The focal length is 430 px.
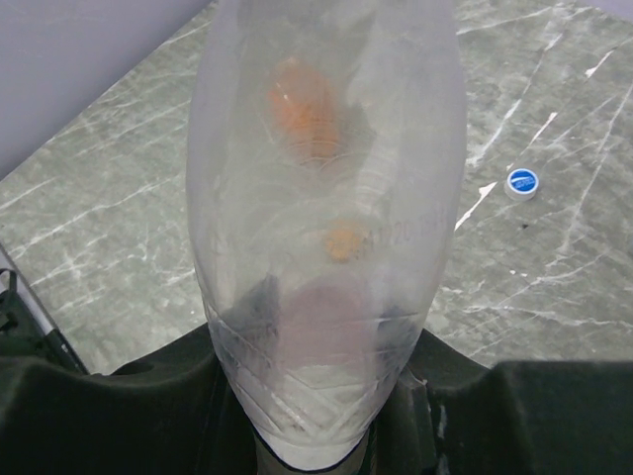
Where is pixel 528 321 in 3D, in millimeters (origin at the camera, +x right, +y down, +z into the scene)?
(195, 77, 384)

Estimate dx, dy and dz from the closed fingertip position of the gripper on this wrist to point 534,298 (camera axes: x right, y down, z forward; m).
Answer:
(0.202, 0.039, 0.241)

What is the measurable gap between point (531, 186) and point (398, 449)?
1.359ft

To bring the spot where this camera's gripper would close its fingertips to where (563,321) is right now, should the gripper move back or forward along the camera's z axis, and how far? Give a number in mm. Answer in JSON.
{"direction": "forward", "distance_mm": 228}

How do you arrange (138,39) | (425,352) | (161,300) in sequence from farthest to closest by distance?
(138,39)
(161,300)
(425,352)

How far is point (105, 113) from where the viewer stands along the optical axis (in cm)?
60.7

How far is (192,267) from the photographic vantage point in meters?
0.482

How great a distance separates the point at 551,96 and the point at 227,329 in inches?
19.69

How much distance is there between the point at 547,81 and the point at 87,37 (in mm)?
591

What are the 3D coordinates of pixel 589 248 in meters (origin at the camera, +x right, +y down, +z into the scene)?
(0.262, 0.011, 0.396)

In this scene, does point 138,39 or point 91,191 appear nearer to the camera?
point 91,191

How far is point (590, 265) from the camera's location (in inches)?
15.36

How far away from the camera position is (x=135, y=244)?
0.510 metres

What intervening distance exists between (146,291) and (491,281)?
1.194 feet

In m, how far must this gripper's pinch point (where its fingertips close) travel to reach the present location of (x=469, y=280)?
0.300

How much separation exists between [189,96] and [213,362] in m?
0.569

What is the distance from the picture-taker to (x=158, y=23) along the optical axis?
64.2 centimetres

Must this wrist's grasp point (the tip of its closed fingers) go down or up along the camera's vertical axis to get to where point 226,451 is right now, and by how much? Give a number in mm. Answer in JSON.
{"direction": "down", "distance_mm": 23}

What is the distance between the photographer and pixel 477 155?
18.08 inches

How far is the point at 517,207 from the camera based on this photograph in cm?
42.8

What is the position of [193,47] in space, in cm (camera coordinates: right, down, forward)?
(-17.7, -27.3, 62.2)

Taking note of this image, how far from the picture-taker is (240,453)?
95 mm

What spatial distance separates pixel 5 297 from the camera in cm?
50.6

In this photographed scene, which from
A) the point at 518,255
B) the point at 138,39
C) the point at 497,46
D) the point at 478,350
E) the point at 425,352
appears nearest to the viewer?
the point at 425,352

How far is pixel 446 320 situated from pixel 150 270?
0.325 meters

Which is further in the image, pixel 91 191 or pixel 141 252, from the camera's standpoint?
pixel 91 191

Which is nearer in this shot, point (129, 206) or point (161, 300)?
point (161, 300)
